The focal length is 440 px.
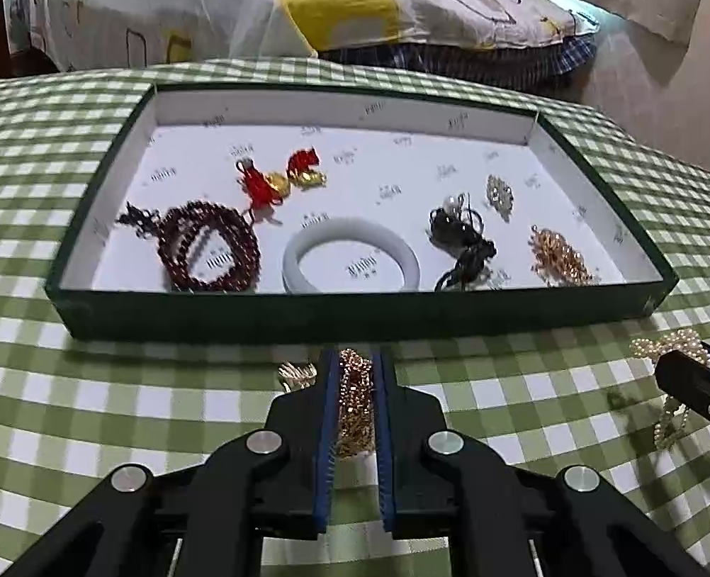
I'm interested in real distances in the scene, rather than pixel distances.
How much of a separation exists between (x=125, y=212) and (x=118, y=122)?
0.431ft

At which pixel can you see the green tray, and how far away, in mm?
(358, 316), 182 mm

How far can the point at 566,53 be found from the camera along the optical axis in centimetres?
118.7

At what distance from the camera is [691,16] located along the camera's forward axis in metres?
0.978

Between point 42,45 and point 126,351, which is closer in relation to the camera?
point 126,351

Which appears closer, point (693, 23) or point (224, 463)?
point (224, 463)

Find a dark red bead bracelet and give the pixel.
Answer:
(209, 247)

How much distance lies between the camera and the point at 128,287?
0.646ft

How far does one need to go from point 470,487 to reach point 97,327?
167 millimetres

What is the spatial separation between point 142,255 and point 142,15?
26.52 inches

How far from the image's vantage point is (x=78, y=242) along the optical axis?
0.178m

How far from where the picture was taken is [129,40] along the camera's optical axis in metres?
0.673

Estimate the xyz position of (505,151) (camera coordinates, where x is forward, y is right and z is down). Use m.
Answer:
(0.352, 0.132, -0.118)

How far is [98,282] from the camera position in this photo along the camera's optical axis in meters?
0.195

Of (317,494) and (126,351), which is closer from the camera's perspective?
(317,494)

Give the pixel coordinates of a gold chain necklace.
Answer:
[356, 410]

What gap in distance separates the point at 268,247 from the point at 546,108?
48.2 cm

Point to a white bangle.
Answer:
[352, 263]

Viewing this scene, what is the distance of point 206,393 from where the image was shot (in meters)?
0.170

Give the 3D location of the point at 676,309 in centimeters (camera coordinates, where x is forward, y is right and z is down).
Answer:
(24.9, 22.8, 2.0)

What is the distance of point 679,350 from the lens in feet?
0.518
